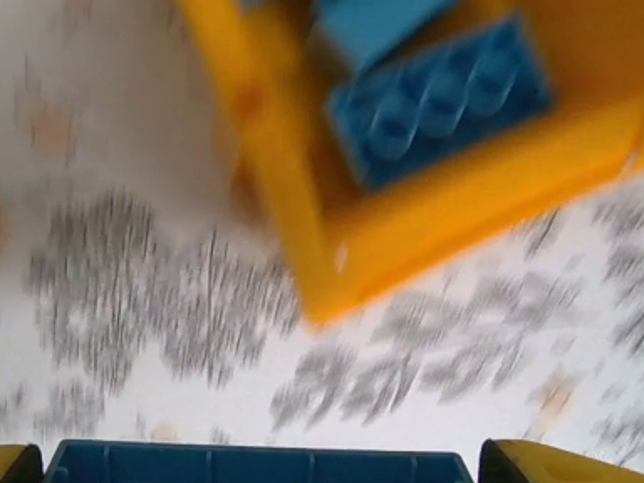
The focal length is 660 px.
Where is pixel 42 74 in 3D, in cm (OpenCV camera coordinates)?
(-8.8, -5.3, 19.7)

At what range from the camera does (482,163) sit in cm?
17.7

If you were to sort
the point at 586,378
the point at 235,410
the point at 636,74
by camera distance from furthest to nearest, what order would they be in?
the point at 586,378, the point at 235,410, the point at 636,74

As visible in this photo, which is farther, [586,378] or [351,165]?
[586,378]

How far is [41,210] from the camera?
0.195 m

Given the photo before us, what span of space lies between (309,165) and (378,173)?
1.00 inches

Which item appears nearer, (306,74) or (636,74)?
(636,74)

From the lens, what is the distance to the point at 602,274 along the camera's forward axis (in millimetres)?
229

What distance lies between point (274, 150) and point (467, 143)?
0.274 ft

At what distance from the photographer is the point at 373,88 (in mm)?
190

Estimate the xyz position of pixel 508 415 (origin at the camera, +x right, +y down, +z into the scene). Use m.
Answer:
(0.060, 0.056, 0.220)

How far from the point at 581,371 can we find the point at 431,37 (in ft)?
0.391

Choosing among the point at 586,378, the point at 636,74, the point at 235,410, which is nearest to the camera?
the point at 636,74

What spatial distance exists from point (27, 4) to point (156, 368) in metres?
0.122

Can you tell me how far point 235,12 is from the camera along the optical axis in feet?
0.426

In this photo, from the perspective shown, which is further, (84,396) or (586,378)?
(586,378)

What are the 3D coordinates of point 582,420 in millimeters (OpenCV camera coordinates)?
(85, 59, 225)

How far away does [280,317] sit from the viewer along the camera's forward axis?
0.208 metres

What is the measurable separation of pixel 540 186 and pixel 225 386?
10.9 cm

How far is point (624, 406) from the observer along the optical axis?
8.97 inches

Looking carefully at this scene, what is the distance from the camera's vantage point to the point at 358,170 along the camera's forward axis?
0.188 metres

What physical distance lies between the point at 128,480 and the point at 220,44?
0.083 m

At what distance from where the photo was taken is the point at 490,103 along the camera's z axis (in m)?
0.198
